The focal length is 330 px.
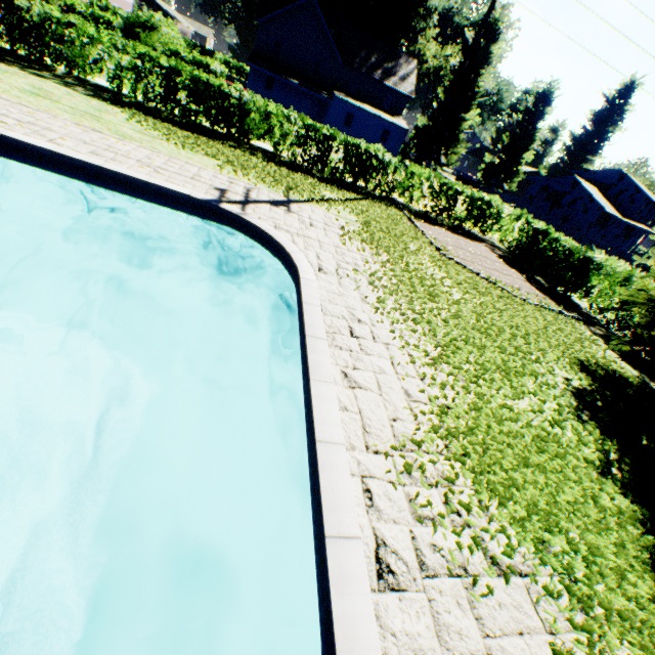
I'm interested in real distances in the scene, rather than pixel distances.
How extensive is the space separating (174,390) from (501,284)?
9945 mm

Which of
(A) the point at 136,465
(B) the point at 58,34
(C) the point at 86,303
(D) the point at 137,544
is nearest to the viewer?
(D) the point at 137,544

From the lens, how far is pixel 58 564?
3.86m

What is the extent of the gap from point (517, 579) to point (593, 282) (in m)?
13.4

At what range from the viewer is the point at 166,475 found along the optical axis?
202 inches

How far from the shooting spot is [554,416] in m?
5.20

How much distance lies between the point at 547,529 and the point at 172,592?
14.3 feet

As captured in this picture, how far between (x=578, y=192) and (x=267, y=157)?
4918 centimetres

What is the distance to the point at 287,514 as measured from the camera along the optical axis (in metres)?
3.70

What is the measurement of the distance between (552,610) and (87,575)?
4.88 metres

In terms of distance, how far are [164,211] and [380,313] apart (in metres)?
5.24

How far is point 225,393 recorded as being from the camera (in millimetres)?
6910

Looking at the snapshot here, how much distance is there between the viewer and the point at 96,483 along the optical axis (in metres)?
4.69

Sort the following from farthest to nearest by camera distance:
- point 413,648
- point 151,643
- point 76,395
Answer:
1. point 76,395
2. point 151,643
3. point 413,648

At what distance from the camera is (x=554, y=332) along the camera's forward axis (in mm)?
8469

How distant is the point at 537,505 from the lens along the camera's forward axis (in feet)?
11.9

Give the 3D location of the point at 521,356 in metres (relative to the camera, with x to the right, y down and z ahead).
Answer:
(3.95, 0.59, 6.66)

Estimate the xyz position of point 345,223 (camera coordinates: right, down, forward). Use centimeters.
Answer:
(53, -310, 976)

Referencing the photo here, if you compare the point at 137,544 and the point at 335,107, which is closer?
the point at 137,544

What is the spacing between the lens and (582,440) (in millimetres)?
4895

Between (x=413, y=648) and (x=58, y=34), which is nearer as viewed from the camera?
(x=413, y=648)

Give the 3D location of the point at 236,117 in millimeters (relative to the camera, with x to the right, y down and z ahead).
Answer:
(-3483, -8088, 12594)
